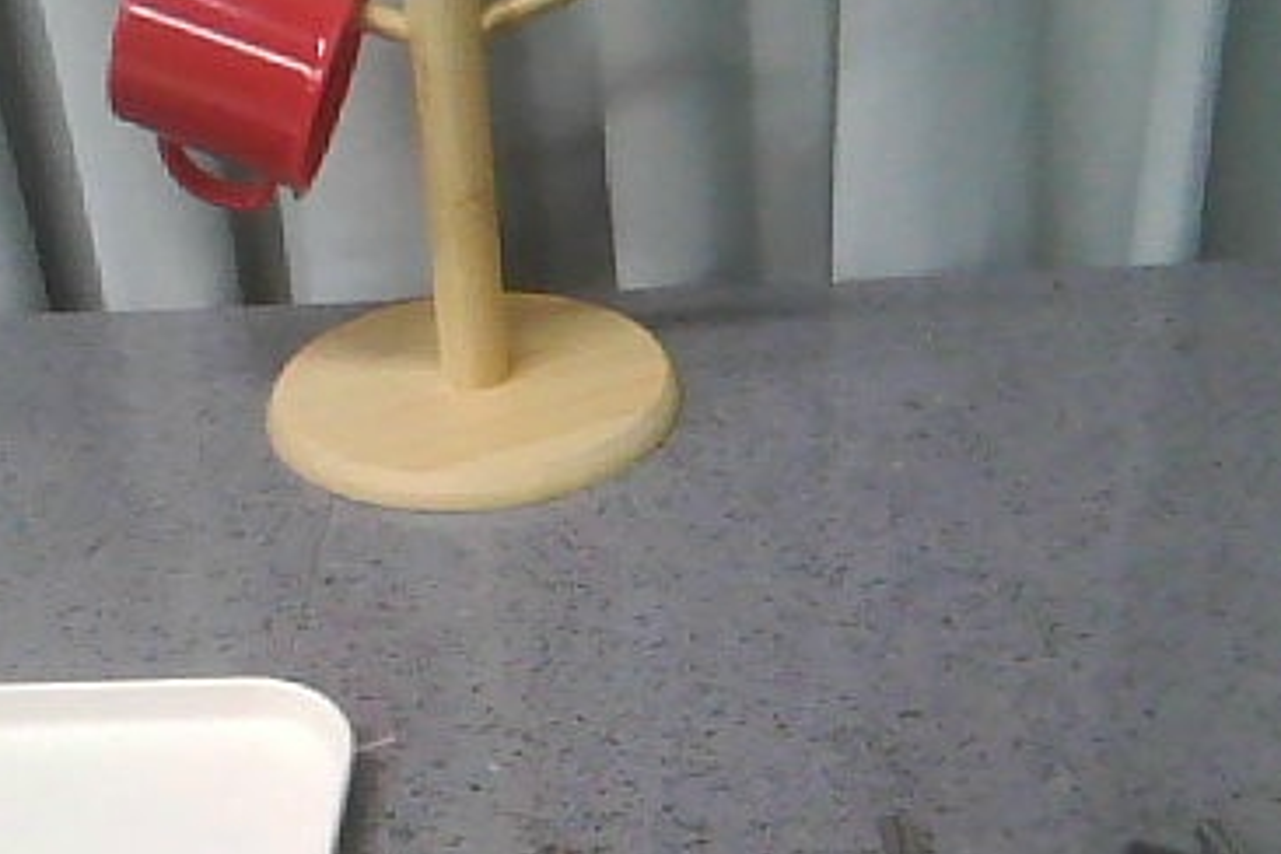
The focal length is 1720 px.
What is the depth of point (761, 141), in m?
0.69
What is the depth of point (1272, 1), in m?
0.66
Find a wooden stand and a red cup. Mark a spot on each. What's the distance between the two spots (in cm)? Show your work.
Wooden stand: at (484, 393), depth ~ 61.4 cm
Red cup: at (236, 33), depth ~ 52.6 cm
Gap in the image plane ~ 12.4 cm
Depth gap = 61.4 - 52.6 = 8.8 cm
Straight-line distance = sqrt(gap in the image plane**2 + depth gap**2) = sqrt(12.4**2 + 8.8**2) = 15.2 cm
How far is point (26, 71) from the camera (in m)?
0.69
